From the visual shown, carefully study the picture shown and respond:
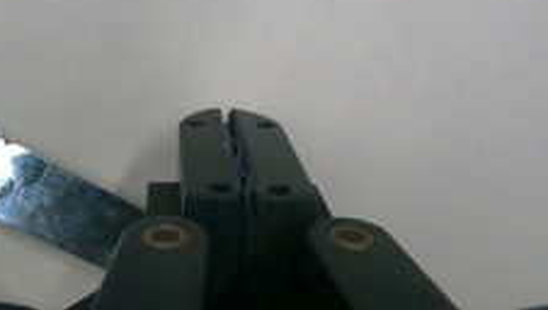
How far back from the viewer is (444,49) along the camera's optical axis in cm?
12.3

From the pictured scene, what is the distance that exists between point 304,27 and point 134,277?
73mm

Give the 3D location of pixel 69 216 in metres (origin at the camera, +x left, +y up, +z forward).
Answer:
(0.042, -0.013, 0.103)

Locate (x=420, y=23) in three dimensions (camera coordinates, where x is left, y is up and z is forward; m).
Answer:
(-0.031, 0.029, 0.123)

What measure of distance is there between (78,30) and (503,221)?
0.325 feet

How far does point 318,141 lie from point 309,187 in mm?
32

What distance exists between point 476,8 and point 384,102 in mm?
30

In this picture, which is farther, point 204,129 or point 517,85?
point 517,85

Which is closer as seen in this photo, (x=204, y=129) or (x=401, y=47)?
(x=204, y=129)

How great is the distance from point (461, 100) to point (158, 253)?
80 mm

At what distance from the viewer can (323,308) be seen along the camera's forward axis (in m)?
0.071

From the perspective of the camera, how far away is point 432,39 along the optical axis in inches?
4.84

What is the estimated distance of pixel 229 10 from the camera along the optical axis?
0.115 metres

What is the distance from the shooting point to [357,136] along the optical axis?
11.7 centimetres

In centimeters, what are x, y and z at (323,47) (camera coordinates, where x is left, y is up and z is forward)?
(-1.0, 2.3, 11.8)

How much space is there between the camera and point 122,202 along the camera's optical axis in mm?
105

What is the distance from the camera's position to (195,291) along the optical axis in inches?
2.48

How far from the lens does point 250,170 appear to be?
87 millimetres

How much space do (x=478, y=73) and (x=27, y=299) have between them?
0.352 ft

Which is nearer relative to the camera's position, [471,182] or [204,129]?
[204,129]

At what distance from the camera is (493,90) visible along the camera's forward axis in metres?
0.124
